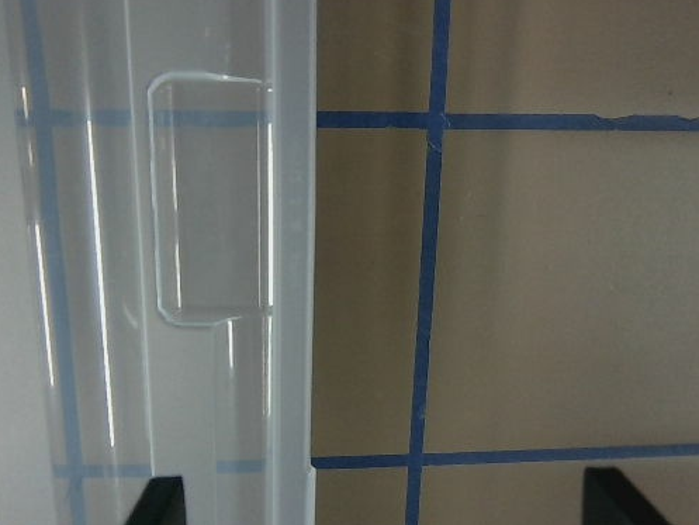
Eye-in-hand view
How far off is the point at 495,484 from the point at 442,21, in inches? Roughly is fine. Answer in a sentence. The distance separating the point at 442,21 and the point at 495,484 is roughly 13 in.
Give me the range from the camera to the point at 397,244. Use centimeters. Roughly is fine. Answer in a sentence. The distance from the camera to the point at 397,244 is 43 cm.
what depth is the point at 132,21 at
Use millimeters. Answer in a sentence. The depth of the point at 132,21 is 371 mm.
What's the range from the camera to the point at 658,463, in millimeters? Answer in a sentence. Along the camera's viewing axis, the point at 658,463 is 498 mm out.
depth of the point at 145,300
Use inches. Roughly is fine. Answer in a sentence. The estimated depth of the point at 145,300 from the camera is 16 in.
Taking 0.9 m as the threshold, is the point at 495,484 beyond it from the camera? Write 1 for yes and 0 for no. 0
